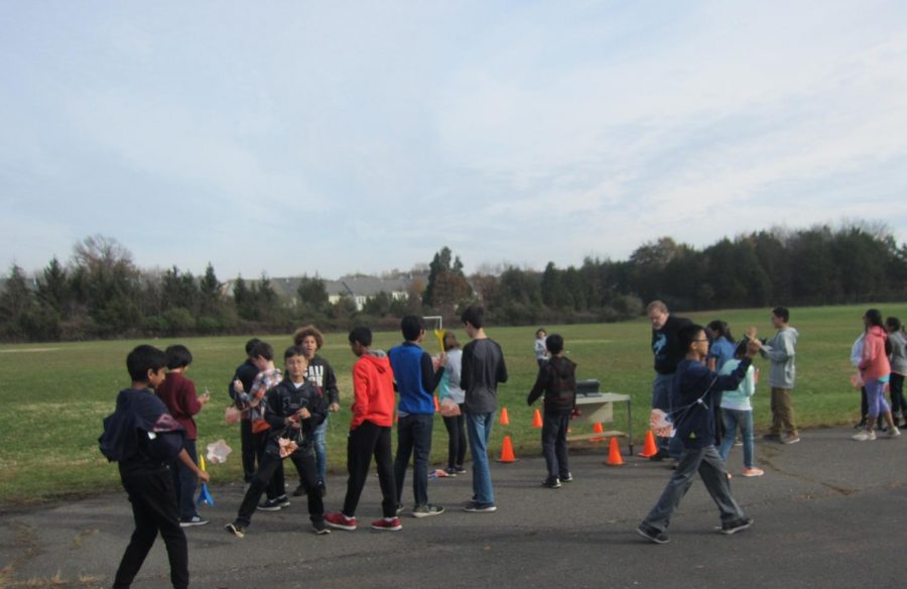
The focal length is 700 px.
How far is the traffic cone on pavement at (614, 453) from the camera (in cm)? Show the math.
Opposite edges: (614, 437), (614, 466)
Physical span ≈ 39.4 cm
Span in pixels = 466 - 437 = 29 px
Distance = focal length · physical span / span in pixels = 700 · 39.4 / 29 = 951.0 cm
